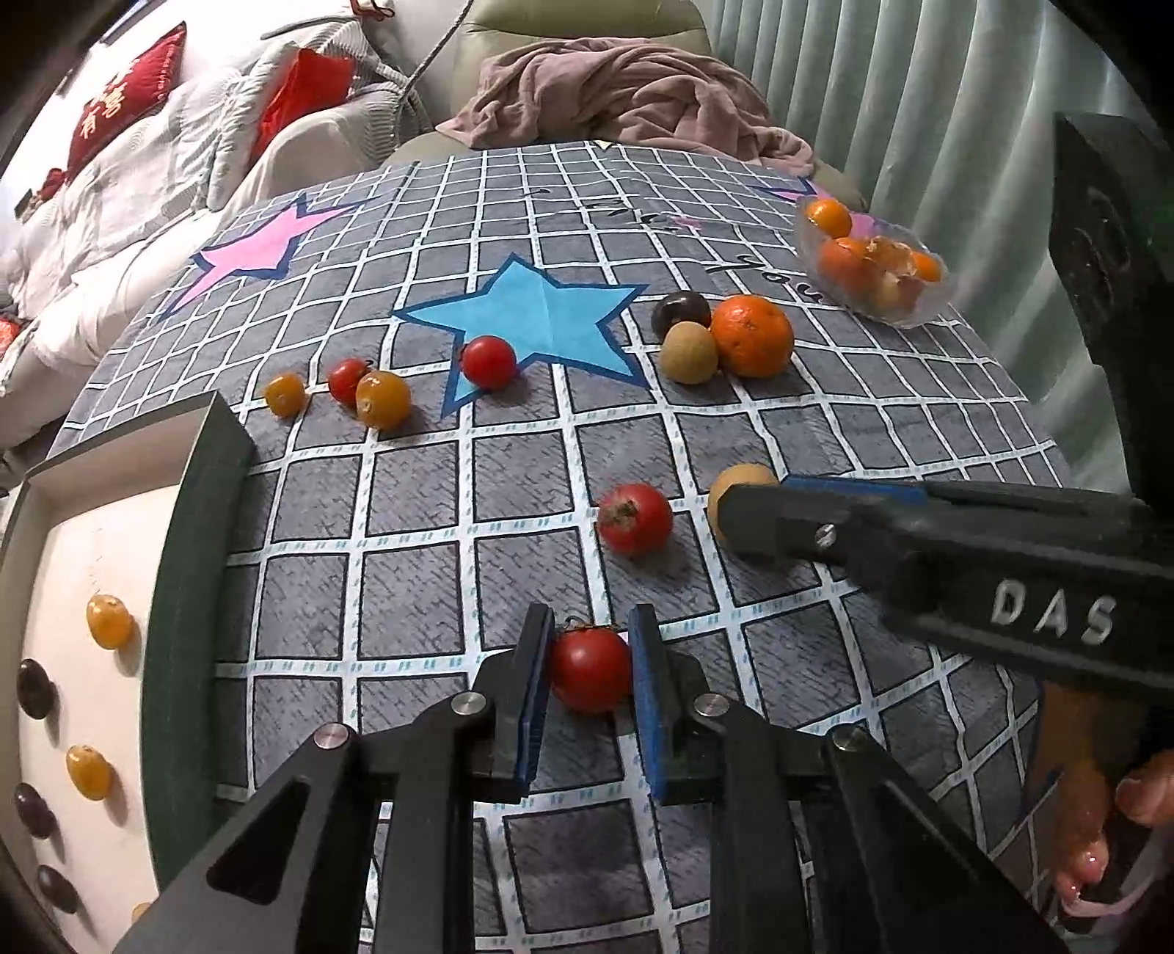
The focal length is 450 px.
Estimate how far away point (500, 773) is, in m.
0.066
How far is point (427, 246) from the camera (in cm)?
25.2
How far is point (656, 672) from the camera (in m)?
0.089
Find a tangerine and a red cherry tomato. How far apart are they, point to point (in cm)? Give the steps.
Tangerine: pixel (752, 332), depth ≈ 17.2 cm
Red cherry tomato: pixel (633, 514), depth ≈ 13.0 cm
Gap across the image ≈ 9.3 cm
Depth gap = 17.2 - 13.0 = 4.2 cm
Total distance = √(gap across the image² + depth gap²) = √(9.3² + 4.2²) = 10.2 cm
